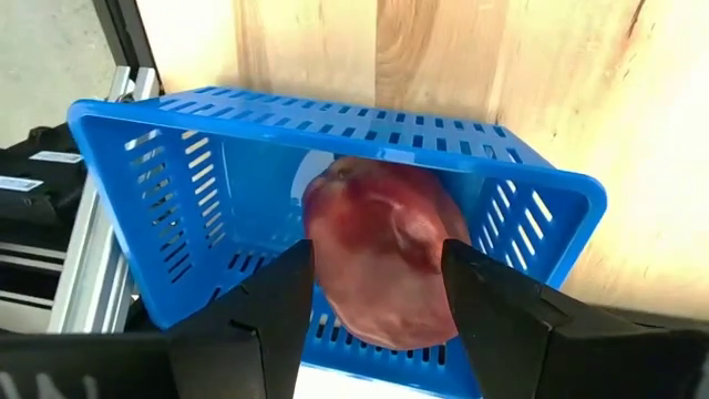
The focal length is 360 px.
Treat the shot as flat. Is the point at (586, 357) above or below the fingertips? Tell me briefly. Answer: In the shot, the point at (586, 357) is below the fingertips.
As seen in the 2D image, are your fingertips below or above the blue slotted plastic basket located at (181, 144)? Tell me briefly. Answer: In the 2D image, the fingertips are below the blue slotted plastic basket located at (181, 144).
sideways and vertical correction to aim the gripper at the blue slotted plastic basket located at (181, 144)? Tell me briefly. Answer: 8.5 centimetres to the left and 2.3 centimetres up.
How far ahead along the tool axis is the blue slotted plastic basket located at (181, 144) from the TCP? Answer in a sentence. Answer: It's 6.1 centimetres.
